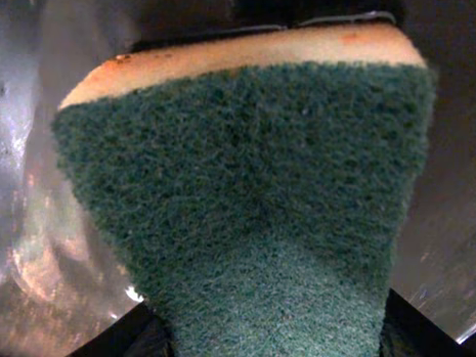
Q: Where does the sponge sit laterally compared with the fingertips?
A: 0.004 m left.
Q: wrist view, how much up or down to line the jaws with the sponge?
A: 0.051 m up.
